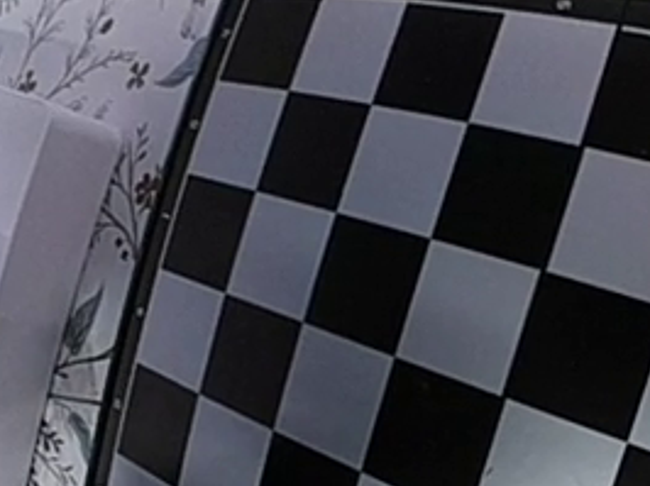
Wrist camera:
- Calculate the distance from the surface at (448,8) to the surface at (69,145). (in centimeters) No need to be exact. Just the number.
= 15
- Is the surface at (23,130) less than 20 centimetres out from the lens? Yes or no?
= No
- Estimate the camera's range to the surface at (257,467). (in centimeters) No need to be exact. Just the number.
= 23
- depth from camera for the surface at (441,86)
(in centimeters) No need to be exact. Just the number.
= 22
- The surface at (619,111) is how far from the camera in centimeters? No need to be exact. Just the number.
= 19
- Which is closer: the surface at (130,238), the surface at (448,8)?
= surface at (448,8)
